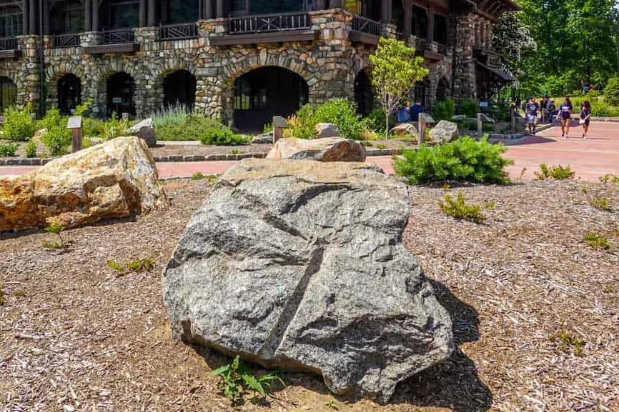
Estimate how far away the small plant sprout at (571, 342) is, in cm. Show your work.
Edges: (553, 337), (584, 353)
True size ≈ 22.7 cm
Size in the image = √((584 − 553)² + (353 − 337)²) = 35 px
Focal length ≈ 580 px
Depth = focal length × true size ÷ size in the image = 580 × 22.7 ÷ 35 = 376.2 cm
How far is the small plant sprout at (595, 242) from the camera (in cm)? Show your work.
Edges: (583, 239), (610, 243)
True size ≈ 25.1 cm
Size in the image = √((610 − 583)² + (243 − 239)²) = 27 px
Depth = focal length × true size ÷ size in the image = 580 × 25.1 ÷ 27 = 539.2 cm
